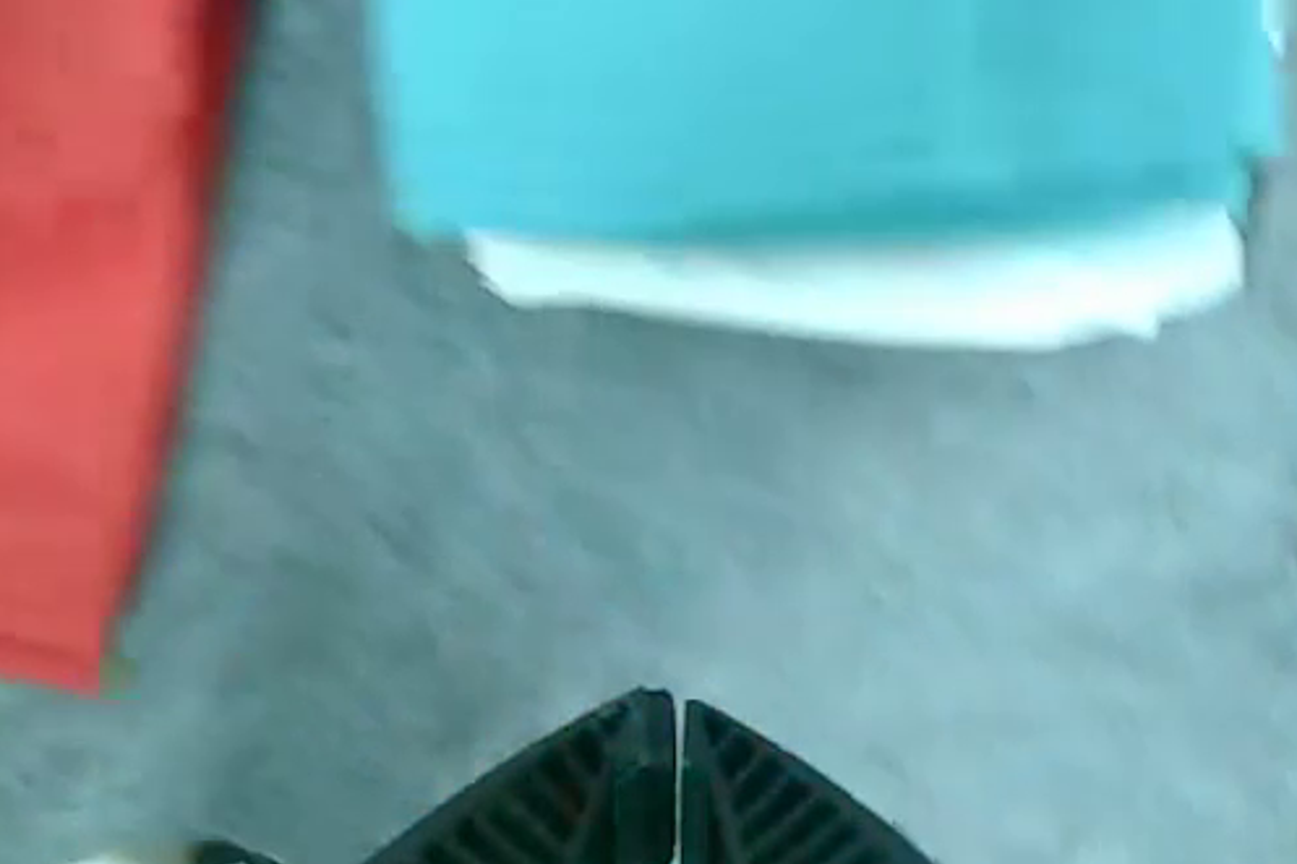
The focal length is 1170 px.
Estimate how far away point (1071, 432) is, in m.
0.27
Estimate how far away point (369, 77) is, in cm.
22.7
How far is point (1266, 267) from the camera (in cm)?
27.1
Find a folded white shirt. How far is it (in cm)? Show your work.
Position in the image: (857, 291)
Opposite edges: (507, 302), (1242, 270)
Span in the image = √((1242 - 507)² + (302 - 270)²) = 736 px
True span ≈ 14.2 cm
Distance = focal length × true span / span in the image = 1170 × 14.2 / 736 = 22.6 cm
